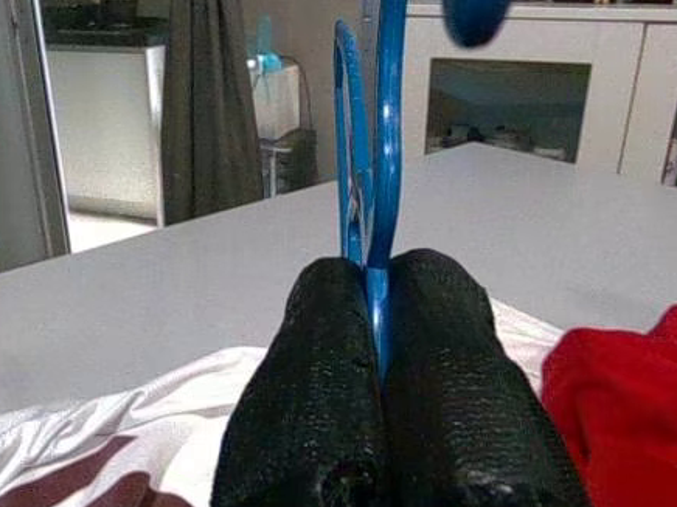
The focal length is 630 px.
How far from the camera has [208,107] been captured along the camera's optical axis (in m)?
1.392

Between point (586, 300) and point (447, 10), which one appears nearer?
point (447, 10)

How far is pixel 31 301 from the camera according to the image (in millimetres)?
433

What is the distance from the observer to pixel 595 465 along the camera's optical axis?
22.8 centimetres

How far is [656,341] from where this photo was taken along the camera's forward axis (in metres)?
0.294

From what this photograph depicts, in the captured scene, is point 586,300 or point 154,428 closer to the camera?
point 154,428

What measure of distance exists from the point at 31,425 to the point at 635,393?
26.1 centimetres

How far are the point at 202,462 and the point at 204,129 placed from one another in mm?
1229

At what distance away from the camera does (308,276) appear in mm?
92

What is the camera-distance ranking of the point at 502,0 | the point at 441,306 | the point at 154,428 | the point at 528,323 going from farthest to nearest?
1. the point at 528,323
2. the point at 154,428
3. the point at 441,306
4. the point at 502,0

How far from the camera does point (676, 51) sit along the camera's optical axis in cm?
92.7

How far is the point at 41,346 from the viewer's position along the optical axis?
1.251 ft

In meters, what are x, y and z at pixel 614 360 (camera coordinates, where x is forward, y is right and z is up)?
(0.270, 0.115, -0.045)

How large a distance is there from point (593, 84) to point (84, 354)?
871 millimetres

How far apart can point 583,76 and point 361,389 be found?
1.032 meters

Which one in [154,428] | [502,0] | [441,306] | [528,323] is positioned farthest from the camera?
[528,323]

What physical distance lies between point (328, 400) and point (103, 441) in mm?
254

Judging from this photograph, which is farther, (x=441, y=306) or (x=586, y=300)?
(x=586, y=300)

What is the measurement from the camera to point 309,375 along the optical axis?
6.7cm

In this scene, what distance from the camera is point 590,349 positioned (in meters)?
0.279

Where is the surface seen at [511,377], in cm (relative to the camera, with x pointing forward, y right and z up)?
(6.9, 1.8, -1.3)

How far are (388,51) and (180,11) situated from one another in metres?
1.391

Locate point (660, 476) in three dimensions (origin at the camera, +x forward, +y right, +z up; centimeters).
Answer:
(19.4, 9.6, -6.6)
